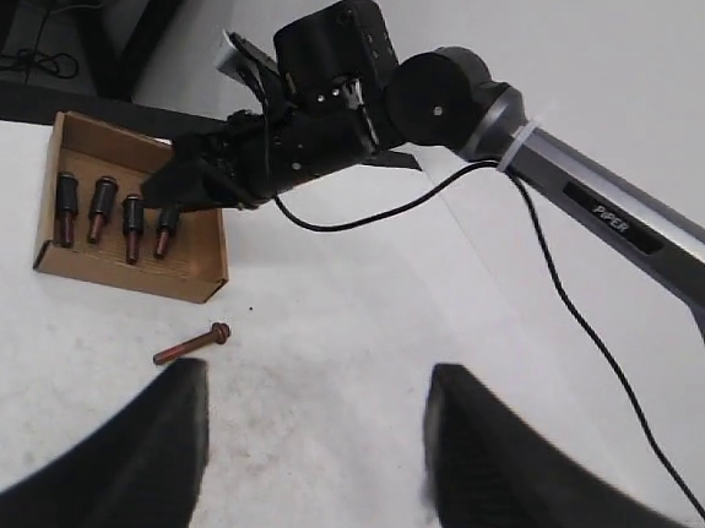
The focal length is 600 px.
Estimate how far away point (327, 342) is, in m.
0.622
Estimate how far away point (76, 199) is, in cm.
52.8
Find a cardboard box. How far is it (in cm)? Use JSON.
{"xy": [93, 150], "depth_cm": 58.2}
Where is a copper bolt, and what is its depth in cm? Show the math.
Position in the image: (218, 335)
Edge pixels: (158, 365), (229, 328)
Span in pixels = √((229 − 158)² + (365 − 328)²) = 80 px
True span ≈ 6.9 cm
Distance = focal length × true span ÷ span in pixels = 600 × 6.9 ÷ 80 = 51.8 cm
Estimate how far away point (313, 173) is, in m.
0.457
